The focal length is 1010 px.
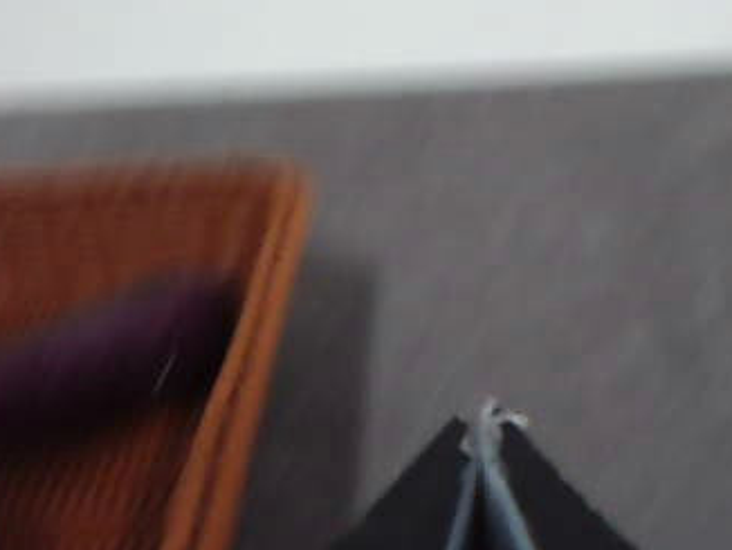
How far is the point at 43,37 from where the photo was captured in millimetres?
755

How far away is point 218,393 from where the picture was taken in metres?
0.304

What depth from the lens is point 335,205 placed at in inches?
22.50

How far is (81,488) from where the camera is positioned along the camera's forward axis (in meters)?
0.348

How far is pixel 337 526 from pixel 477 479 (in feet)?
0.766

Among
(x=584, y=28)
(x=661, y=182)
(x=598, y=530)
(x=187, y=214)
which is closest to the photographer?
(x=598, y=530)

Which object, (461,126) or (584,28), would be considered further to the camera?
(584,28)

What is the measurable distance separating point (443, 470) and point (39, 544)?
24.8cm

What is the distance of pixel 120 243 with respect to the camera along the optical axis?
0.450 meters

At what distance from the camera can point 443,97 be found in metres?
0.742

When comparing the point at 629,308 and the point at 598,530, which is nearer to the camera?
the point at 598,530

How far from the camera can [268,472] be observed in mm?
363

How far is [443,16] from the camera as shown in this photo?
737 millimetres

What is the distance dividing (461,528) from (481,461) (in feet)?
0.041

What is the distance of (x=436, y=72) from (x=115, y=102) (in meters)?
0.240

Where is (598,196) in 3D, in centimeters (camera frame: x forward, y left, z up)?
(55.3, -12.9, 4.4)

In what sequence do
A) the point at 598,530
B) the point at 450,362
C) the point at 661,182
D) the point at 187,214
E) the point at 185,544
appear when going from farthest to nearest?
the point at 661,182 → the point at 187,214 → the point at 450,362 → the point at 185,544 → the point at 598,530

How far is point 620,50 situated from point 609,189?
229 millimetres

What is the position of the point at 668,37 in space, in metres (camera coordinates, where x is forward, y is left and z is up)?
(0.737, -0.226, 0.180)

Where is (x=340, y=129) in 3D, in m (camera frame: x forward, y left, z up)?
(0.690, 0.017, 0.099)

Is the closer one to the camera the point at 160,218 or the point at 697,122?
the point at 160,218

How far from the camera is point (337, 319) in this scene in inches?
17.97

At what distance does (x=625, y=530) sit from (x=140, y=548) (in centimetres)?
15.0
